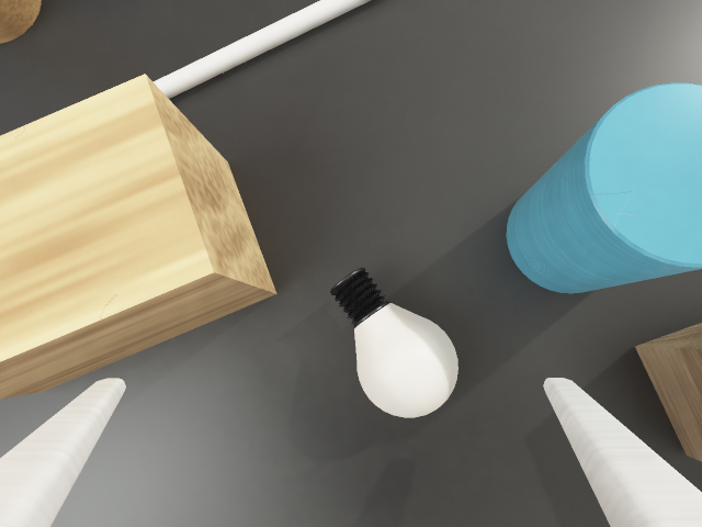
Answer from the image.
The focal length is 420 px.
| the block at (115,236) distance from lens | 0.08m |
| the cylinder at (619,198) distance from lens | 0.07m |
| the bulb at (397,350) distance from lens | 0.10m |
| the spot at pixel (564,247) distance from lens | 0.09m |
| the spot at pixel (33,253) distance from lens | 0.08m |
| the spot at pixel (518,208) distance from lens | 0.12m |
